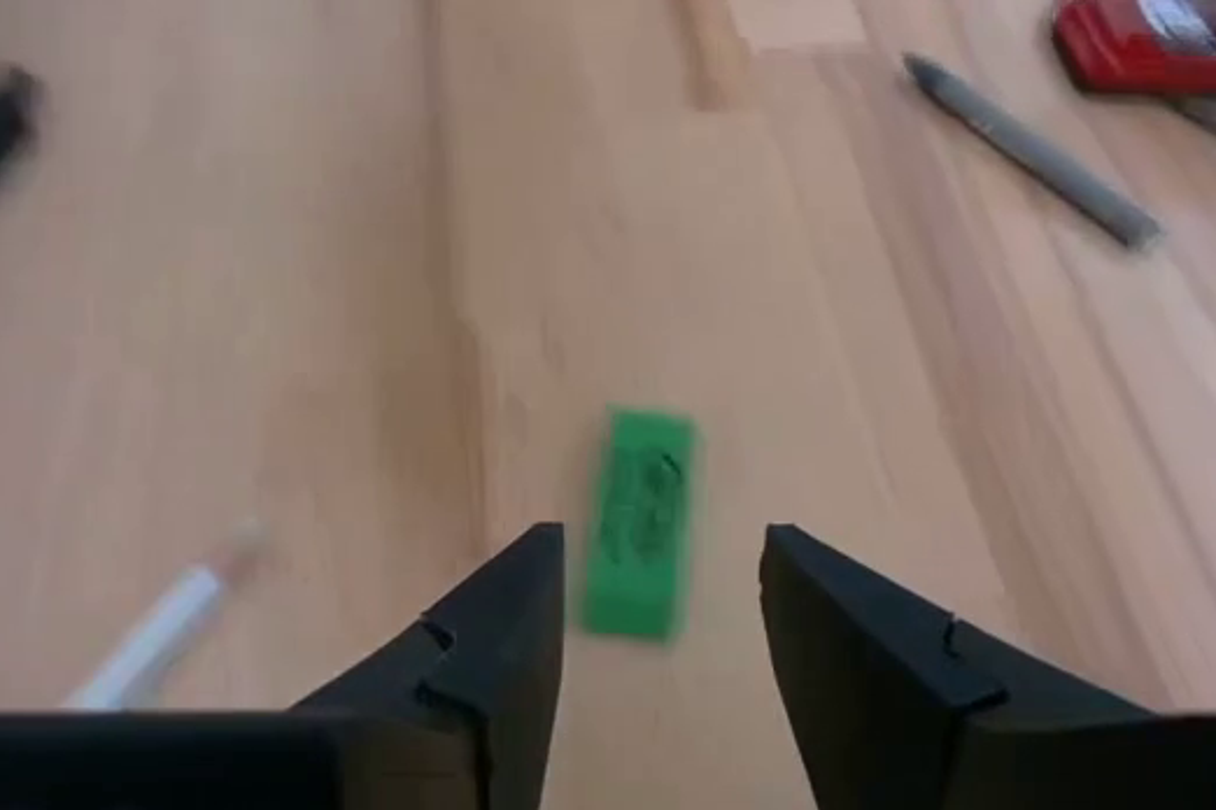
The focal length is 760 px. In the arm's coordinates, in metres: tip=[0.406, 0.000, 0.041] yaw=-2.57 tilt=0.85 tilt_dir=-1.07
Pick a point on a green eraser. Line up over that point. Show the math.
Green eraser: at (641, 524)
Going straight down, the gripper lands at: (636, 622)
Offset right in the picture ≈ 0.002 m
Offset up in the picture ≈ 0.019 m
Picture right, in the arm's axes = (cos(yaw), sin(yaw)) = (cos(-2.57), sin(-2.57)) = (-0.841, -0.541)
Picture up, in the arm's axes = (-sin(yaw), cos(yaw)) = (0.541, -0.841)
Move = offset right × picture right + offset up × picture up = 0.002 × (-0.841, -0.541) + 0.019 × (0.541, -0.841) = (0.009, -0.017) m
Target = tip + move = (0.406, 0.000) + (0.009, -0.017) = (0.415, -0.017) m
Distance to move = √(0.009² + (-0.017)²) = 0.019 m
Lined up before the move (within 0.02 m)? 0.019 < 0.02, so yes
